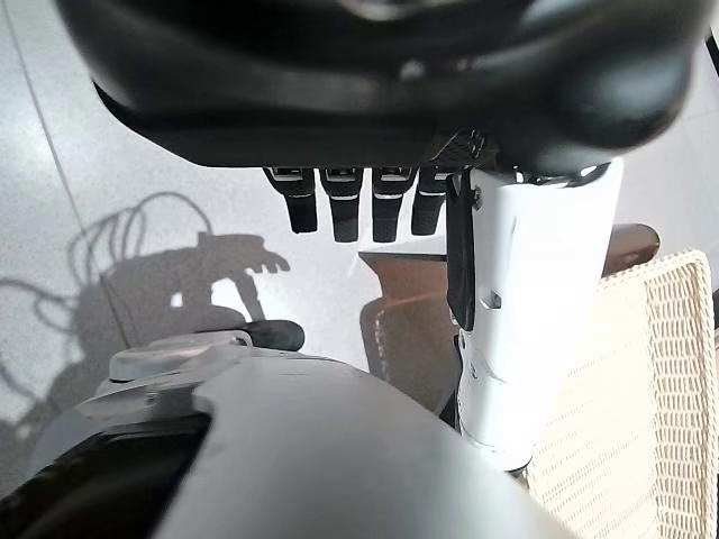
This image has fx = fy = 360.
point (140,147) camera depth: 23 in
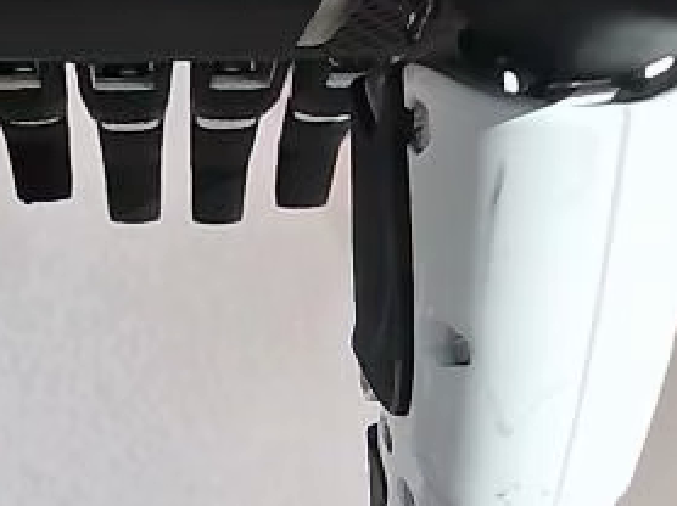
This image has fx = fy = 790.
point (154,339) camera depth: 27 in
